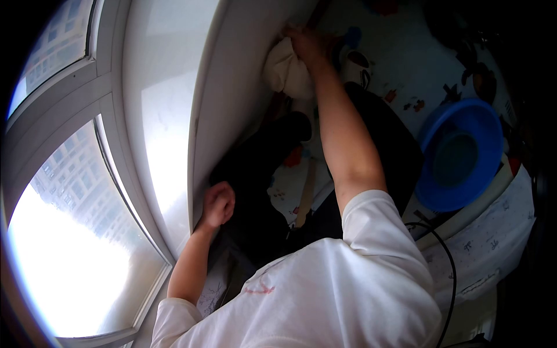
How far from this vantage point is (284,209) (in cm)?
110.2

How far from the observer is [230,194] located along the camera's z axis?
34.2 centimetres

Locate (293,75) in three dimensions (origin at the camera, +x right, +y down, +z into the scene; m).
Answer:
(0.035, -0.202, 0.312)

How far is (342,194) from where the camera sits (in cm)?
24.7

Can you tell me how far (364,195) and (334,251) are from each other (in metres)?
0.081

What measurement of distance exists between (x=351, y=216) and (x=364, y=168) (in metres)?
0.077

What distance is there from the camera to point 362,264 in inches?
6.14

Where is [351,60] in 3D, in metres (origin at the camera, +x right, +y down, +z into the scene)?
(0.273, -0.416, 0.491)

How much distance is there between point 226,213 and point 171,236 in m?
0.416

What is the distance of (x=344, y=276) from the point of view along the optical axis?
164 mm

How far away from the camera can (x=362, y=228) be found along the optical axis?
184 millimetres

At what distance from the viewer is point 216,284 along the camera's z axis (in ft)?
3.104

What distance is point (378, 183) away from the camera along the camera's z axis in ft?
0.722

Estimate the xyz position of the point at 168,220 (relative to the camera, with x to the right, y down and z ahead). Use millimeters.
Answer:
(-364, 148, 513)

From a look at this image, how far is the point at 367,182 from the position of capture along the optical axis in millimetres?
225

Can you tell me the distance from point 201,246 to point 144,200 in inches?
6.70
